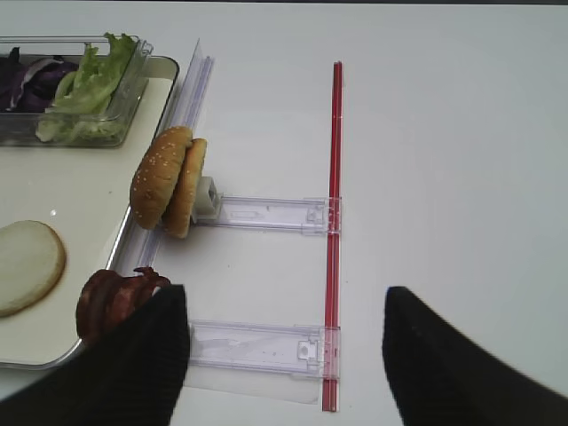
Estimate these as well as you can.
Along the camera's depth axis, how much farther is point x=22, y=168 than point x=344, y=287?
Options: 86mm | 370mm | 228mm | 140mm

86mm

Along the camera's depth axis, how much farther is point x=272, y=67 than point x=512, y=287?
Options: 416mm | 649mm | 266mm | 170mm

170mm

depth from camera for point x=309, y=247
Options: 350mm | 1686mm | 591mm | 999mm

350mm

